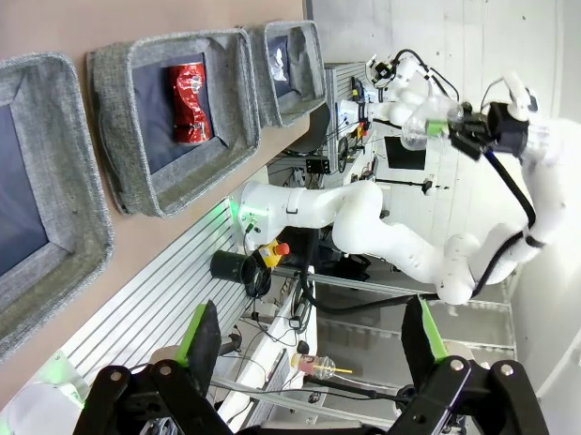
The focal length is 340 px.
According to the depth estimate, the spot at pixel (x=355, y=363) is 2.93 m from the camera.
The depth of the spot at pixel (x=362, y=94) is 2.29 m.
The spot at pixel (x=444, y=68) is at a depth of 2.90 m.
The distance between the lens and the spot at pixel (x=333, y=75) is 1.80 m.
